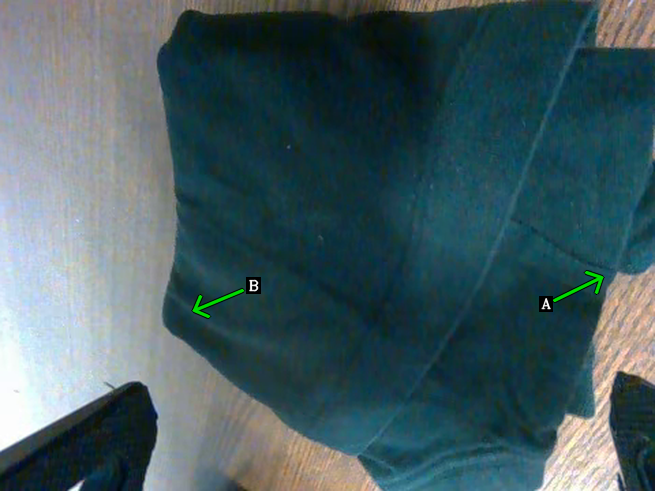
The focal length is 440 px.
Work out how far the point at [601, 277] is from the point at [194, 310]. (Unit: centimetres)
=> The distance separating the point at [601, 277] and the point at [194, 310] is roughly 16.9 centimeters.
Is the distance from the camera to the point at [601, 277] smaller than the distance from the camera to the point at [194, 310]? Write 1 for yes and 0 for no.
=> 1
